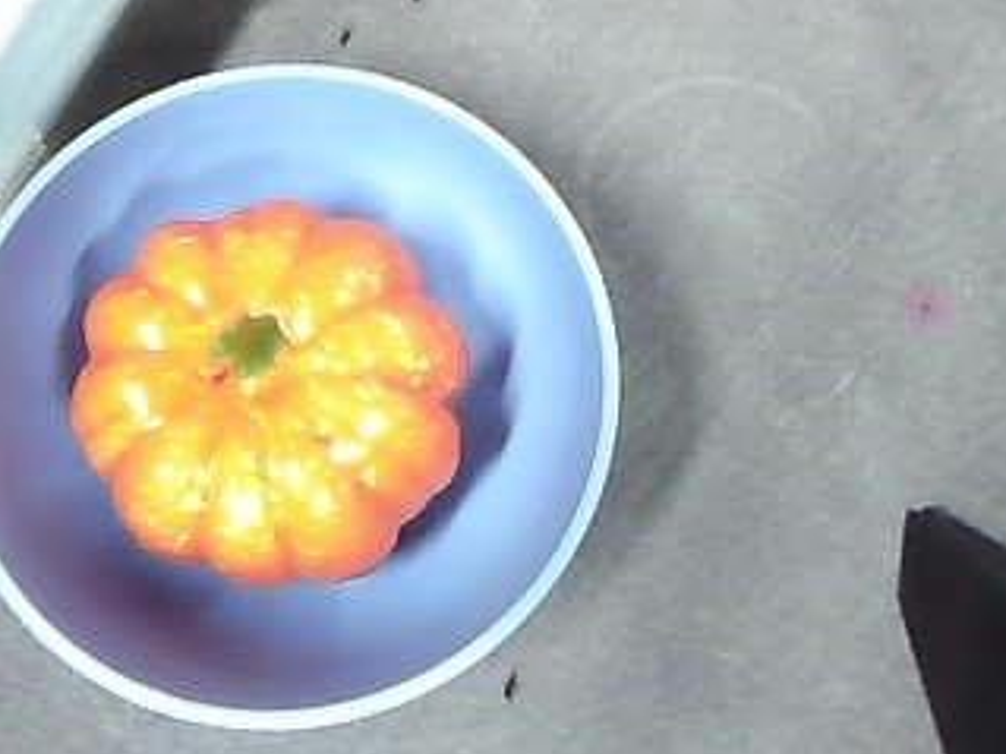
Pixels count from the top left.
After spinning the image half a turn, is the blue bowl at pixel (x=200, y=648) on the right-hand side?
yes

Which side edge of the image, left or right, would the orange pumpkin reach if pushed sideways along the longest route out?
right

